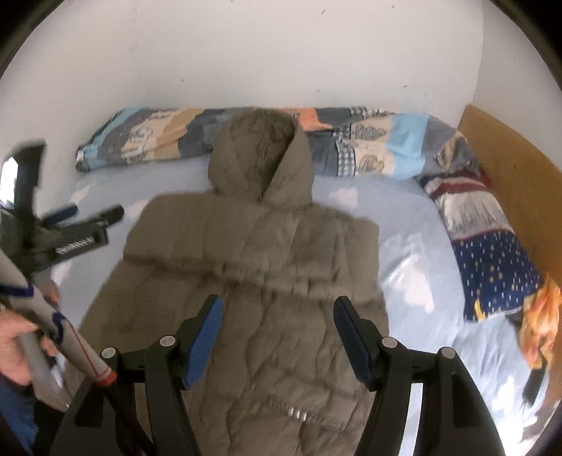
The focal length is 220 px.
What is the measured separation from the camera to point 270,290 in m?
0.332

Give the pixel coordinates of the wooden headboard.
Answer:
(509, 168)

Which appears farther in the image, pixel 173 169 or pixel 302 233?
pixel 173 169

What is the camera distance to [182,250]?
13.02 inches

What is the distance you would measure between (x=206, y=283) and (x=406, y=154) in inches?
25.77

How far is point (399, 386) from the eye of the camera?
1.89 inches

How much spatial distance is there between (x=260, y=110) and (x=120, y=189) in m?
0.520

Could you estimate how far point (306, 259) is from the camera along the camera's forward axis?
332mm

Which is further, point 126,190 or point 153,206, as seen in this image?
point 126,190

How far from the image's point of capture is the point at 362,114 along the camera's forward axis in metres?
0.624

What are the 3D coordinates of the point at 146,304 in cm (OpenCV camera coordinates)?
(-21.3, 10.2, 29.2)

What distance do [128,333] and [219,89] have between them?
112.0 cm

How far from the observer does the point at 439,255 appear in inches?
17.20

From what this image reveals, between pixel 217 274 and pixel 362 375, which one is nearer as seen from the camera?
pixel 362 375

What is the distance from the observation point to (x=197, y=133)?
0.631m

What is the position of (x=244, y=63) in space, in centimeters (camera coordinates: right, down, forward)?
(-16.2, -86.2, 76.8)

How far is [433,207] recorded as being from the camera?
1.876 ft

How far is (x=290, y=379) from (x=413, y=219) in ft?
1.741
